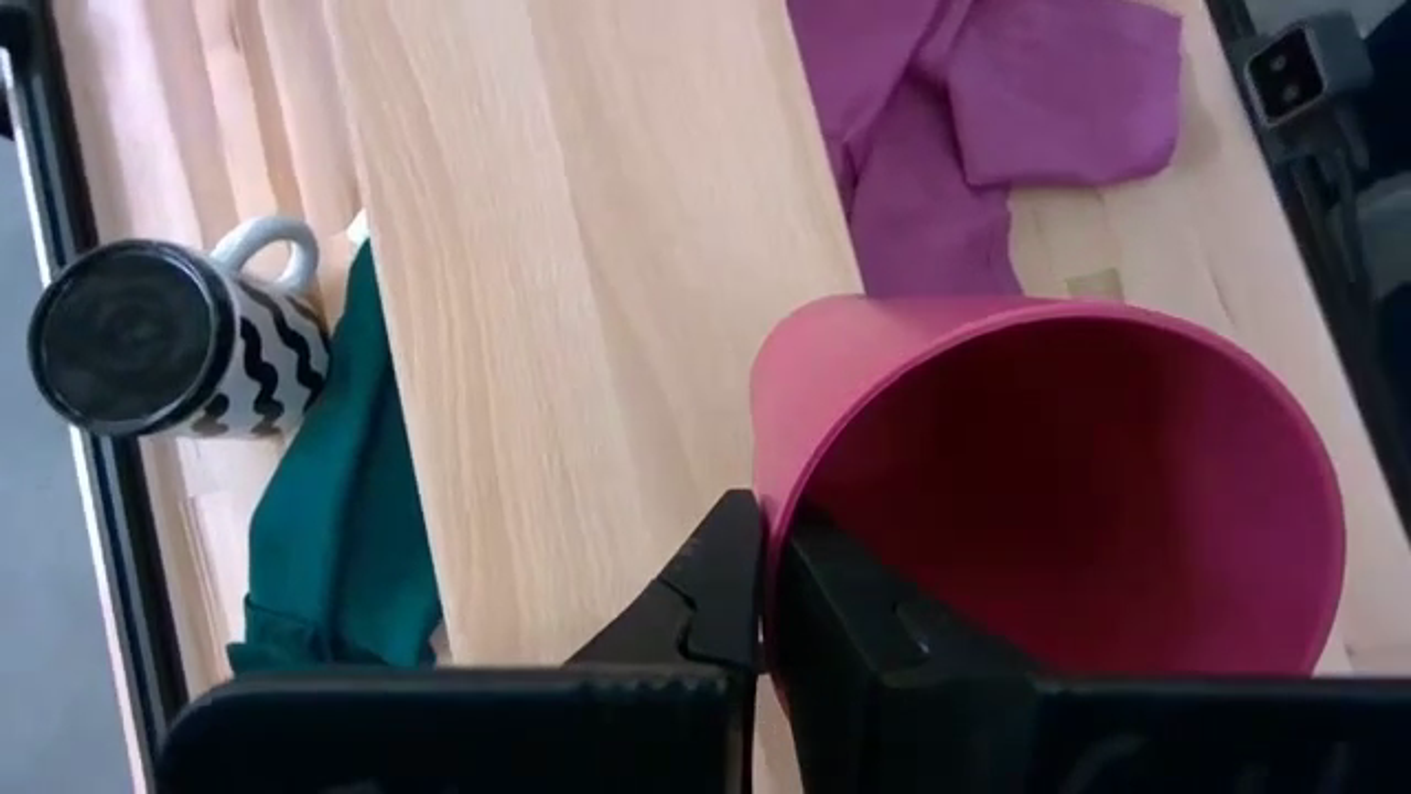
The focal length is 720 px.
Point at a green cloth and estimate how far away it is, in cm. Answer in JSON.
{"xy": [340, 603], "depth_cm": 38.8}
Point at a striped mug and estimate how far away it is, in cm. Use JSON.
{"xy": [179, 345], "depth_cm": 35.6}
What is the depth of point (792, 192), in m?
0.288
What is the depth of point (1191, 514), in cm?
11.7
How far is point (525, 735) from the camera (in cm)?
3.5
